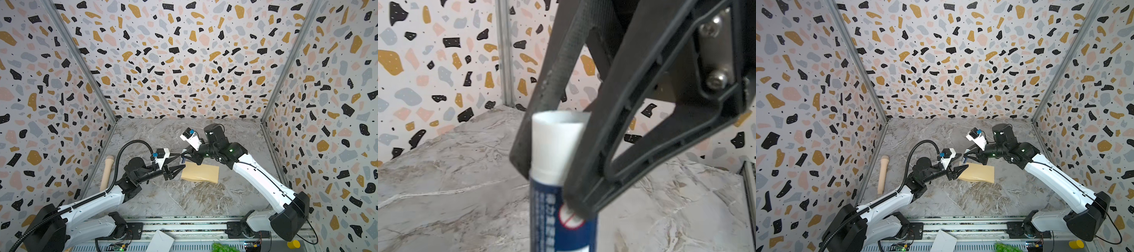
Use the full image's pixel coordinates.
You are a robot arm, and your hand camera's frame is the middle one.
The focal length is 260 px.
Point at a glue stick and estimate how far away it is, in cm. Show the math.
Location: (562, 246)
Edges: (530, 229), (597, 228)
Size in pixels = sqrt((597 - 530)**2 + (229 - 228)**2) = 67 px
Real size ~ 2.2 cm
Depth = focal length * real size / size in pixels = 260 * 2.2 / 67 = 8.5 cm
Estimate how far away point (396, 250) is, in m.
0.381
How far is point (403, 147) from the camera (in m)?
0.609
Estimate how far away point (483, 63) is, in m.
0.769
